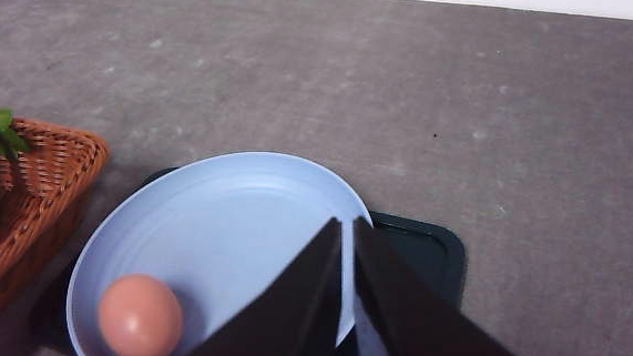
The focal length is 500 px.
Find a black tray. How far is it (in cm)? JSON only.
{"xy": [430, 248], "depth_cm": 36.8}
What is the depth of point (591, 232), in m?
0.38
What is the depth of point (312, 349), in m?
0.07
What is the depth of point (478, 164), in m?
0.44
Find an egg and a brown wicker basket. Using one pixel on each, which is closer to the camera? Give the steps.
Egg: at (140, 315), depth ≈ 28.5 cm
Brown wicker basket: at (31, 190), depth ≈ 42.0 cm
Comparison: 28.5 < 42.0
Answer: egg
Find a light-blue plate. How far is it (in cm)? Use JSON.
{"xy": [214, 229], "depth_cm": 38.4}
